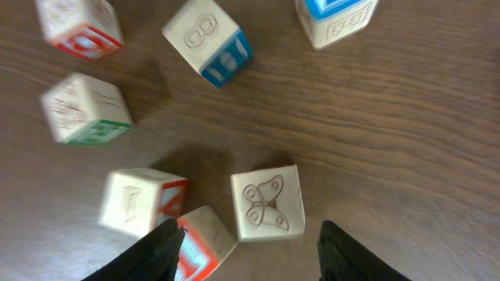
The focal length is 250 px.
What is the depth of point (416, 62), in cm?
13.2
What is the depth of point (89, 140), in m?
0.160
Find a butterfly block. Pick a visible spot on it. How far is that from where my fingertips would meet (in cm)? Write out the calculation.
Where the fingertips would meet: at (247, 232), depth ≈ 9.5 cm
Butterfly block: at (266, 188), depth ≈ 11.5 cm
Ahead = object depth − fingertip depth = 11.5 − 9.5 = 2.0 cm
Right of the fingertips ≈ 0.9 cm
Down from the fingertips ≈ -1.3 cm
Straight-line distance = √(ahead² + right² + down²) = √(2.0² + 0.9² + (-1.3)²) = 2.5 cm
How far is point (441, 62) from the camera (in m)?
0.130
